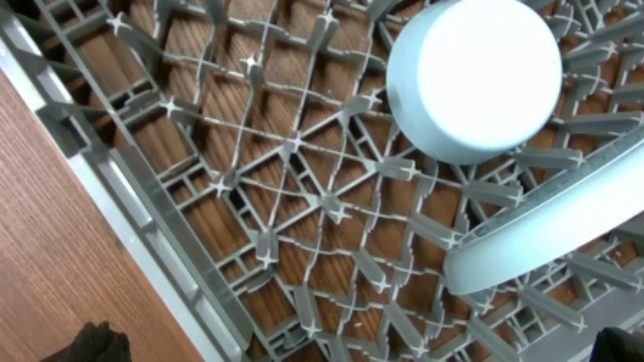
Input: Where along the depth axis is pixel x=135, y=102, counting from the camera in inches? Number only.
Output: 13.4
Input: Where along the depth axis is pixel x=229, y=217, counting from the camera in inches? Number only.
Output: 14.5
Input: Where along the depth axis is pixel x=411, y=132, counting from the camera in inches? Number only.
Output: 12.6
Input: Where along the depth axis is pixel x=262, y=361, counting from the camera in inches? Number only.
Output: 13.9
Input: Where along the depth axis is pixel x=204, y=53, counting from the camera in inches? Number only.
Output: 13.8
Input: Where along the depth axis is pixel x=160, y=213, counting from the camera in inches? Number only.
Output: 12.4
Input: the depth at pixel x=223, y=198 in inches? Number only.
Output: 14.0
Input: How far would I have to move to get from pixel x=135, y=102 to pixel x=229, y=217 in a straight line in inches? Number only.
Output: 4.2
